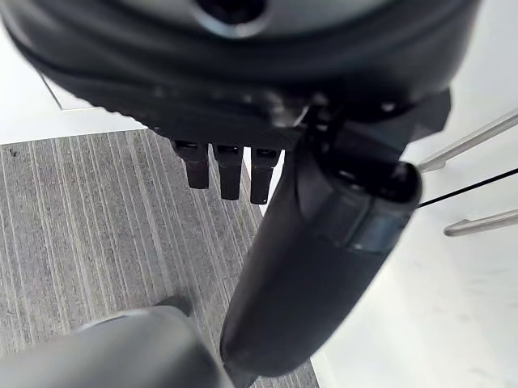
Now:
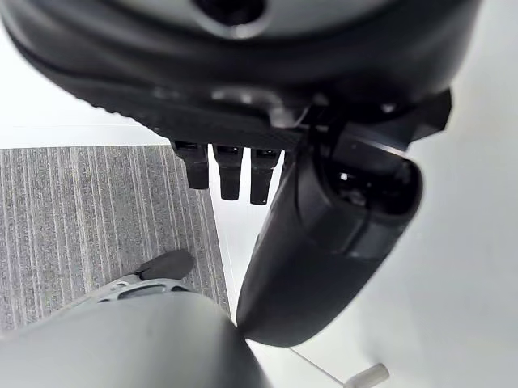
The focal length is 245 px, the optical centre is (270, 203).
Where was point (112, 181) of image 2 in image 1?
[164, 156]
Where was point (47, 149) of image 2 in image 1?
[108, 134]
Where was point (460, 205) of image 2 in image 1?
hidden
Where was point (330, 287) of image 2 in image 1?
on the gripper
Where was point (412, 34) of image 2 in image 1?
on the gripper
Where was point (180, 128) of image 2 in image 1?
on the gripper
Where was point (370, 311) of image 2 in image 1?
hidden
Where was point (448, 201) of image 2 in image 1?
hidden
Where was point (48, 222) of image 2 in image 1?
[117, 193]
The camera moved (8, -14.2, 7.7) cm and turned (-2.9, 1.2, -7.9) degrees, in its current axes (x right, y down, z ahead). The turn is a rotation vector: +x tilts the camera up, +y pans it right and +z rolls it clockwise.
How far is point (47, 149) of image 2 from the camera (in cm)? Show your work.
In image 1: (108, 134)
Lens distortion: small
With the camera's turn undone = (108, 134) rotated by (2.9, -1.2, 7.9) degrees = (110, 97)
Disparity in x = 110 - 47 = 63 px
Pixels from centre = 110 - 270 = -160 px
Depth = (focal length * move right - pixels from centre * move ahead) / disparity = (245 * 8 - (-160) * 7.7) / 63 = (1960 - (-1232)) / 63 = 3192 / 63 = 50.7 cm
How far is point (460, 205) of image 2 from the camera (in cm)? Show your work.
In image 1: hidden, so can't triangulate
Estimated depth: about 11.2 cm
